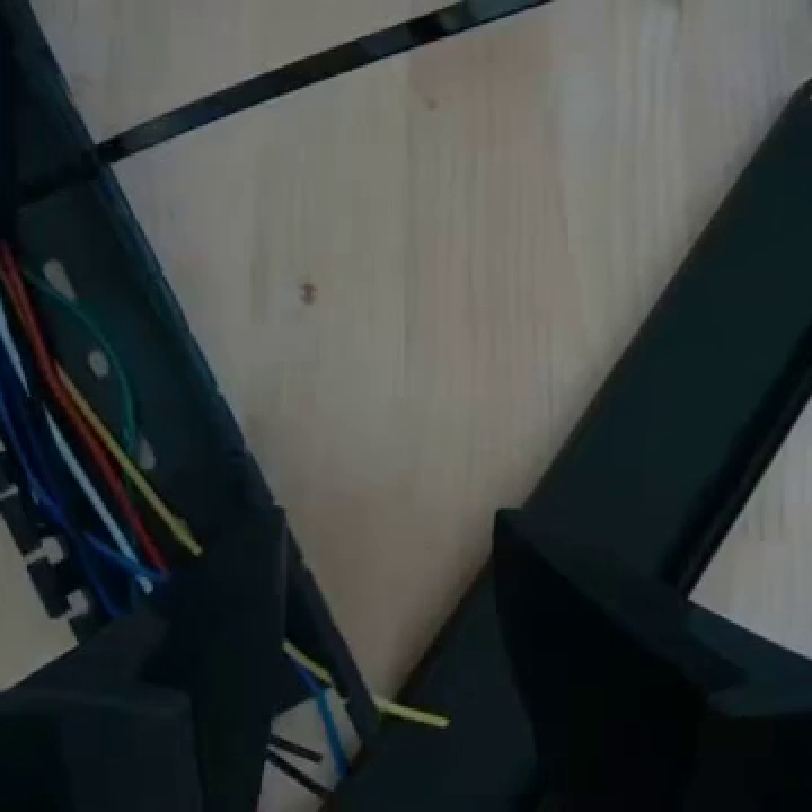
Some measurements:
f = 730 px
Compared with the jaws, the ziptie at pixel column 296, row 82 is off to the left.
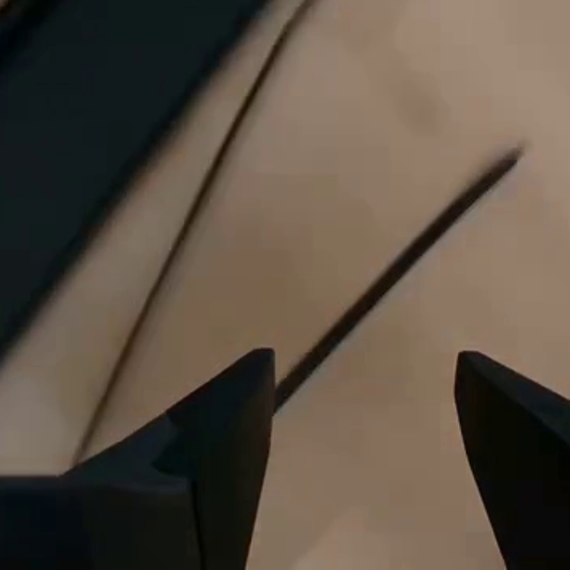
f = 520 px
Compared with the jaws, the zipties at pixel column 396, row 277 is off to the right.
